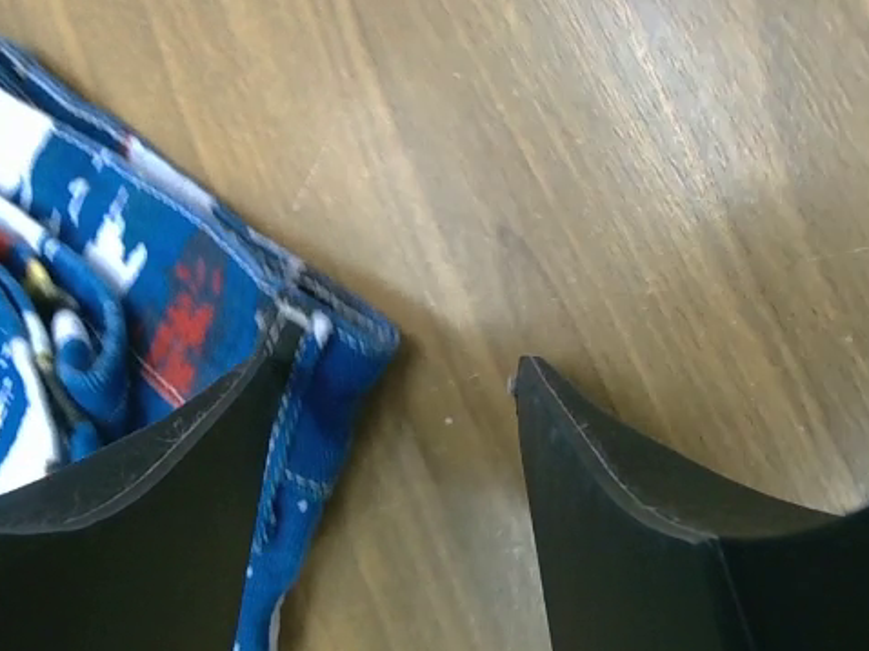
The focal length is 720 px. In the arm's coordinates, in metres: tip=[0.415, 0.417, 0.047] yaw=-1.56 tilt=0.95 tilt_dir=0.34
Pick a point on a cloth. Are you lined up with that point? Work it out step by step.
Cloth: pixel (42, 290)
Spot straight below the gripper: (432, 364)
Offset right in the picture: about -0.099 m
Offset up in the picture: about 0.018 m
Picture right, in the arm's axes = (cos(yaw), sin(yaw)) = (cos(-1.56), sin(-1.56)) = (0.011, -1.000)
Picture up, in the arm's axes = (-sin(yaw), cos(yaw)) = (1.000, 0.011)
Move = offset right * picture right + offset up * picture up = -0.099 * (0.011, -1.000) + 0.018 * (1.000, 0.011) = (0.017, 0.099) m
Goal = tip + move = (0.415, 0.417) + (0.017, 0.099) = (0.432, 0.516) m
Distance to move = sqrt(0.017^2 + 0.099^2) = 0.100 m
Lined up (within 0.02 m)? 0.100 >= 0.02, so no
